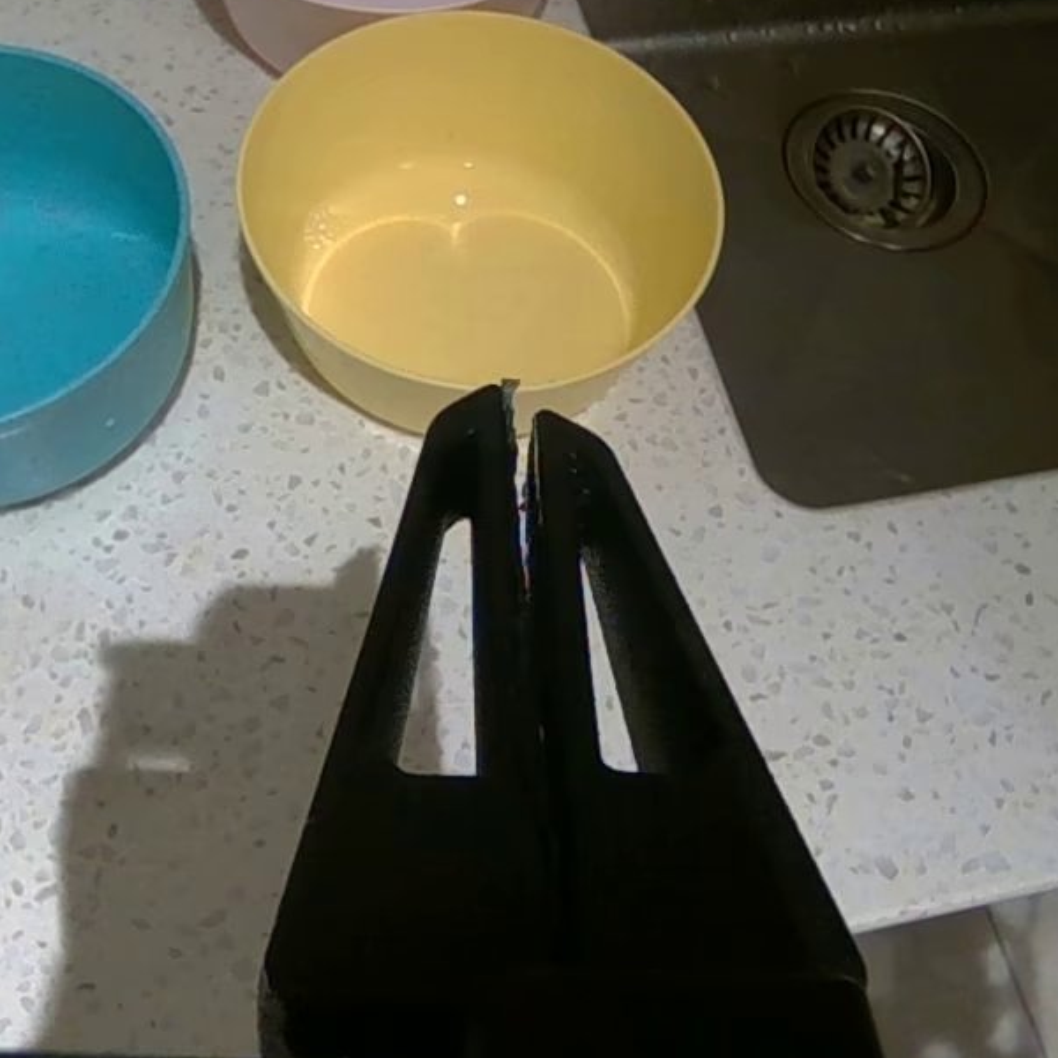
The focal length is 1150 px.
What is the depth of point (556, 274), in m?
0.32
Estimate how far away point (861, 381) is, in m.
0.59
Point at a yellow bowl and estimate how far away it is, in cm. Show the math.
Position in the image: (475, 170)
Endpoints: (319, 50), (622, 368)
Size in pixels = sqrt((622 - 319)^2 + (368 - 50)^2) = 439 px
Actual size ≈ 11.8 cm
Distance from the camera = focal length * actual size / size in pixels = 1150 * 11.8 / 439 = 30.9 cm
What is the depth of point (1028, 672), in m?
0.28
